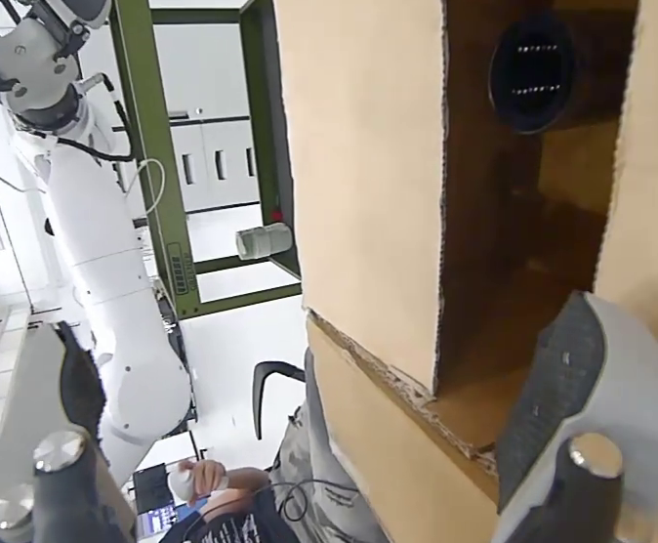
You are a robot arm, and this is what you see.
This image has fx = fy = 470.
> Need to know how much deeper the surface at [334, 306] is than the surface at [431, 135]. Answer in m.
0.112
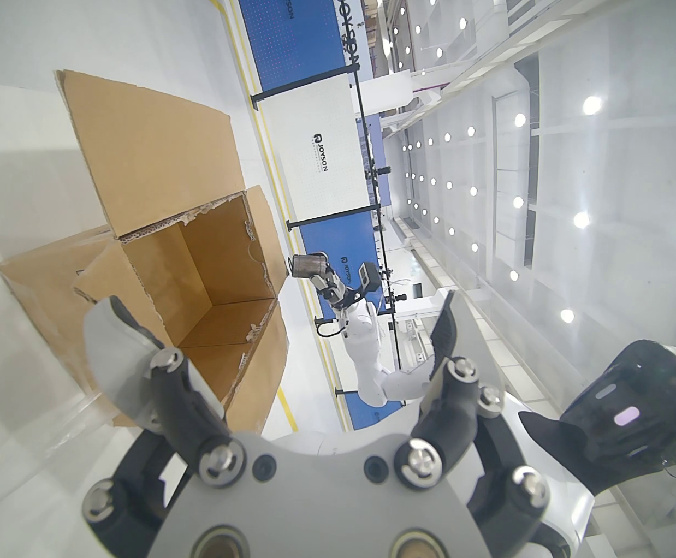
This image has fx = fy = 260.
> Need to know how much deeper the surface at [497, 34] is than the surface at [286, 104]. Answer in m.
1.711
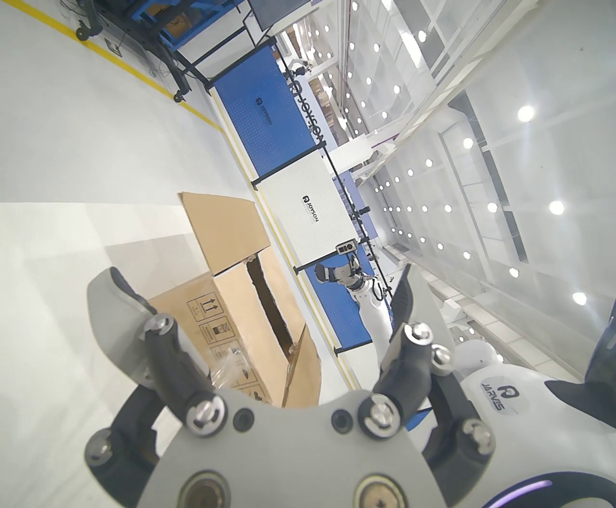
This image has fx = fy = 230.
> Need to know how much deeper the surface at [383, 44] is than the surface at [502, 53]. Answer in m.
1.567
